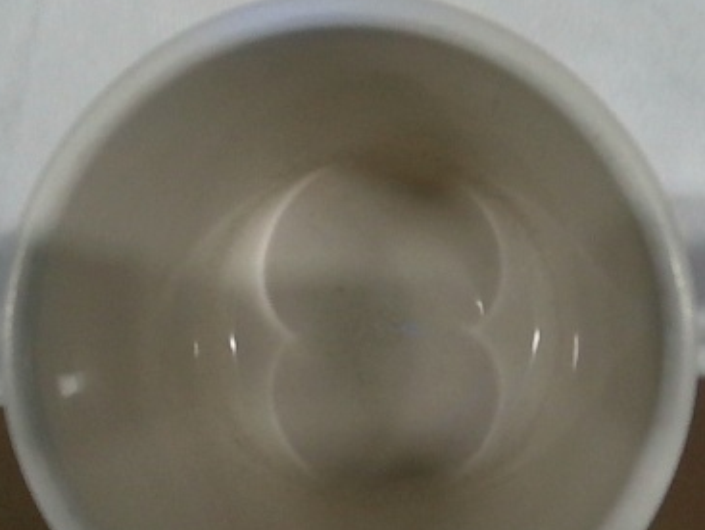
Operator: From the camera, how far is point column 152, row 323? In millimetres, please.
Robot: From the lens, point column 152, row 323 is about 146 millimetres away.
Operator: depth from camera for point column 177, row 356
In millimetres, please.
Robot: The estimated depth of point column 177, row 356 from the camera is 157 millimetres.
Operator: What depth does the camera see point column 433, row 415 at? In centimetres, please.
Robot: The z-distance from the camera to point column 433, row 415 is 18 centimetres.
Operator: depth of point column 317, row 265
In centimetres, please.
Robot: Seen from the camera, point column 317, row 265 lies at a depth of 18 centimetres.
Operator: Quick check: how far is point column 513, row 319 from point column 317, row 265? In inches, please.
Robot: The distance from point column 513, row 319 to point column 317, row 265 is 2 inches.
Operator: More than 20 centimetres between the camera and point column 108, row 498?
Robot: No
